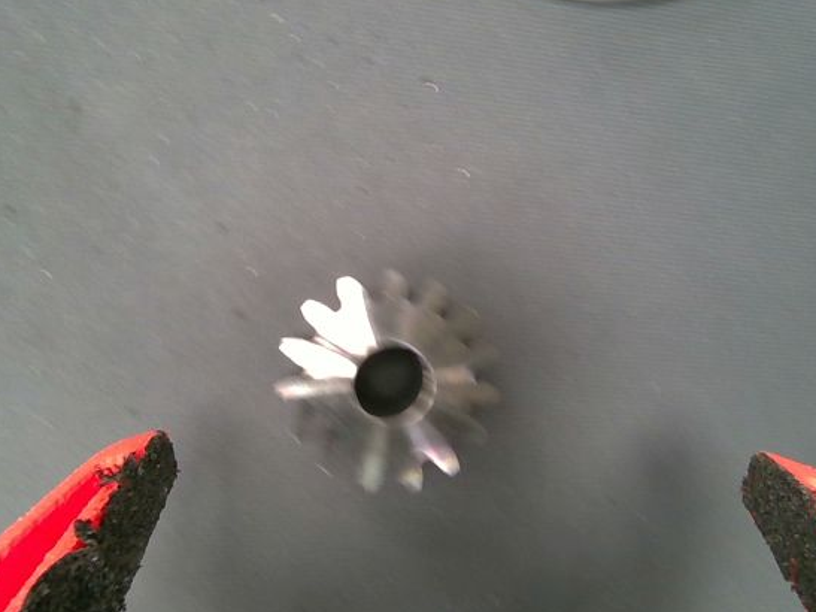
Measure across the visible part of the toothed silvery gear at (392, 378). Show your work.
Physical span ≈ 3.8 cm
Edge pixels: (301, 309), (469, 437)
Span in pixels = √((469 - 301)² + (437 - 309)²) = 211 px
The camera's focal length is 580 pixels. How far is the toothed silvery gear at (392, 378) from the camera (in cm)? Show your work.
Depth = focal length × physical span / span in pixels = 580 × 3.8 / 211 = 10.4 cm
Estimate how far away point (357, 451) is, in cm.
10.5
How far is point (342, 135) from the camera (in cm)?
12.4
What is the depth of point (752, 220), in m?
0.136
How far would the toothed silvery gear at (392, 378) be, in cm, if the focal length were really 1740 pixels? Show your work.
Depth = focal length × physical span / span in pixels = 1740 × 3.8 / 211 = 31.3 cm
